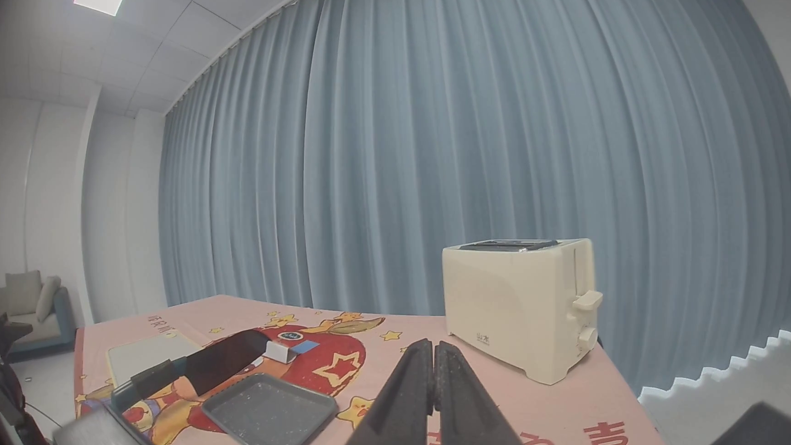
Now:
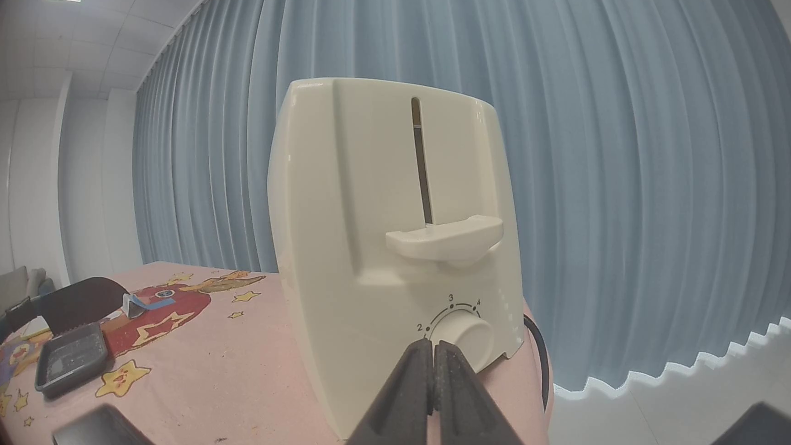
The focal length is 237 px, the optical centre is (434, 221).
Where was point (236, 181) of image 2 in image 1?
[288, 219]
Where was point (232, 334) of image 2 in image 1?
hidden
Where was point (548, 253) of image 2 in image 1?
hidden
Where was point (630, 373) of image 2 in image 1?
[644, 388]
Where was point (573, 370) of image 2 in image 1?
hidden
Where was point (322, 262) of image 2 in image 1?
[561, 314]
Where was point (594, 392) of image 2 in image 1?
hidden
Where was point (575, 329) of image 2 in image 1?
hidden
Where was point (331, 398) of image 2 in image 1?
[556, 363]
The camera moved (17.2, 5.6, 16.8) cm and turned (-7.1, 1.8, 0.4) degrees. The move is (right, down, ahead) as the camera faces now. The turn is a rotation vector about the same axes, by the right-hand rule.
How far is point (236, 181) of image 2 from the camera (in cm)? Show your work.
Match in image 1: (288, 219)
Lens distortion: too large to triangulate
Estimated depth ≈ 101.1 cm
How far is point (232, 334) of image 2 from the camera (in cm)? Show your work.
Match in image 1: hidden, so can't triangulate
Estimated depth ≈ 17.3 cm
